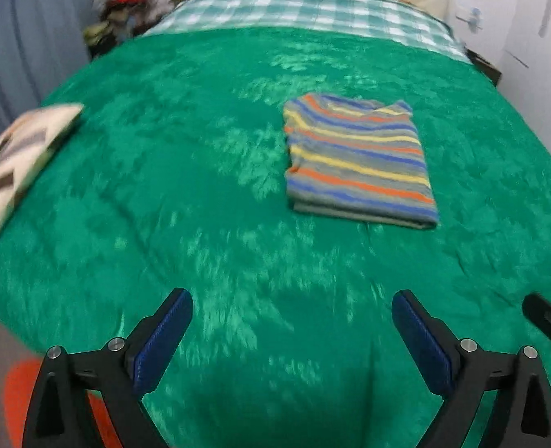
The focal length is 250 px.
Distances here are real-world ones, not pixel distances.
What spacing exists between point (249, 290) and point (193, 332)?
68mm

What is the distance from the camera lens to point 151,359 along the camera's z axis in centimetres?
7.4

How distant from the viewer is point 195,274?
24.7 cm

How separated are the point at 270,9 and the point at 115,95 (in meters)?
0.987

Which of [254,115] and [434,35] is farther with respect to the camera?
[434,35]

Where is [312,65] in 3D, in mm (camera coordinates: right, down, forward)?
(86, -393, 542)

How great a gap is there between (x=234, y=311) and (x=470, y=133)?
589mm

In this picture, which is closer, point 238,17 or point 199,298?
point 199,298

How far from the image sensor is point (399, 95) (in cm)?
48.0

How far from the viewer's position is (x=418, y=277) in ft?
0.802

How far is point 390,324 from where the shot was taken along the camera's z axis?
0.218 metres

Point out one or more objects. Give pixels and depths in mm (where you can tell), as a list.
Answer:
- folded striped knit garment (356, 162): 319 mm
- checked sheet (303, 10): 951 mm
- white patterned cushion (12, 157)
- green blanket (171, 194): 302 mm

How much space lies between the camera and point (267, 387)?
0.620 feet

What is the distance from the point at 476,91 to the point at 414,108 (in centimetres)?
45.2

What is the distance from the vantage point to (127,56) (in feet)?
2.320

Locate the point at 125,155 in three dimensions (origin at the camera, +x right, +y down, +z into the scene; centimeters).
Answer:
(-24.8, -11.0, 35.5)

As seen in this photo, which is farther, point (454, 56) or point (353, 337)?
point (454, 56)

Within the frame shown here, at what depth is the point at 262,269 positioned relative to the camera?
0.253 metres
